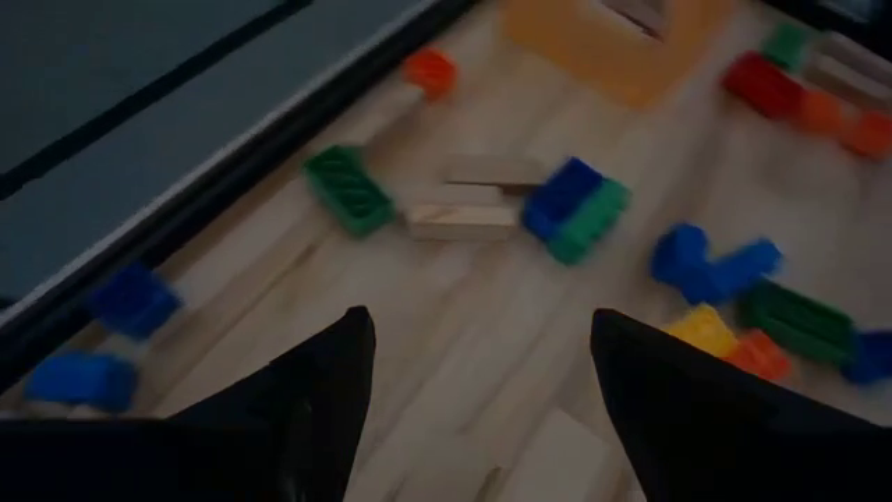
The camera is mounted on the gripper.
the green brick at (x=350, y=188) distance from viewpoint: 12.0 in
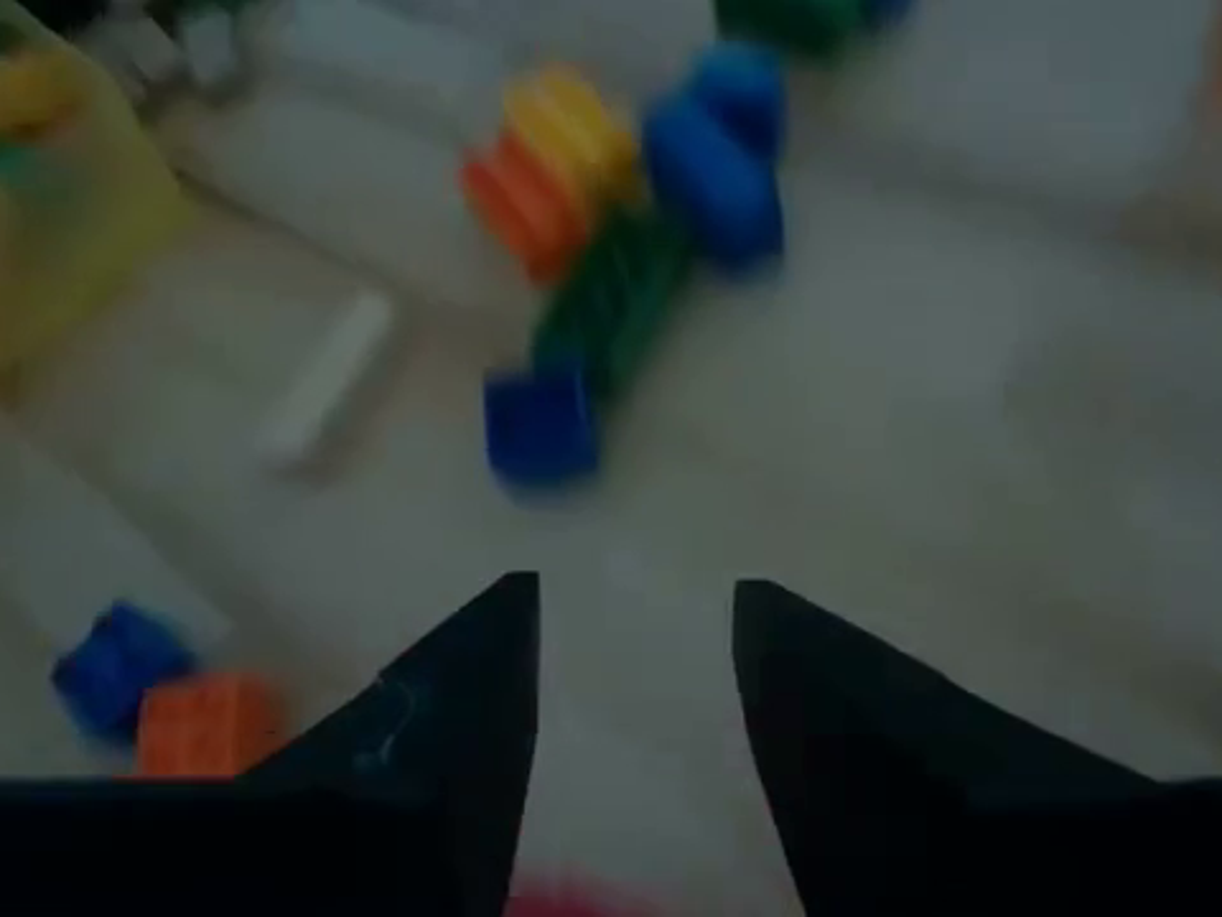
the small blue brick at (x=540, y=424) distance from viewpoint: 10.0 in
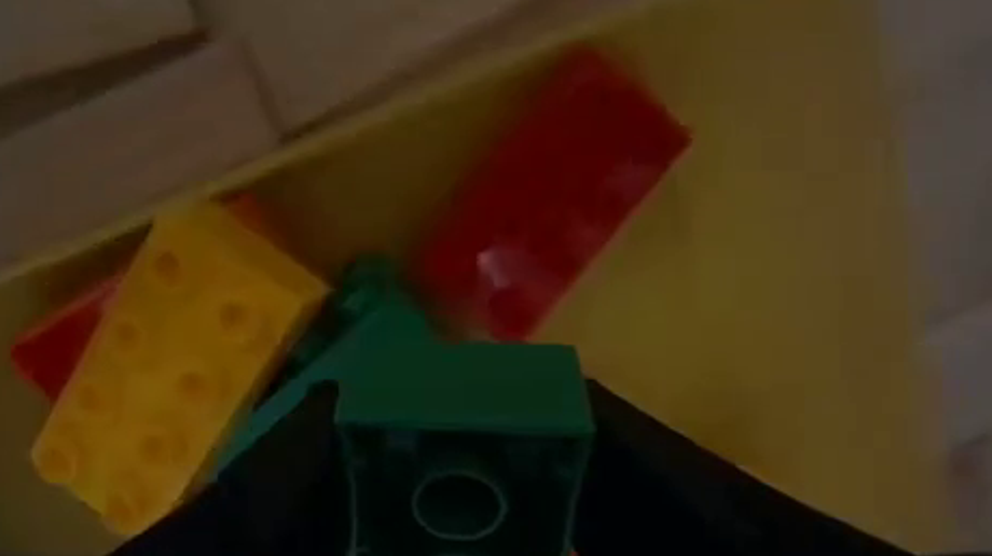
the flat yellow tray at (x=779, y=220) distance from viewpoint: 7.4 in
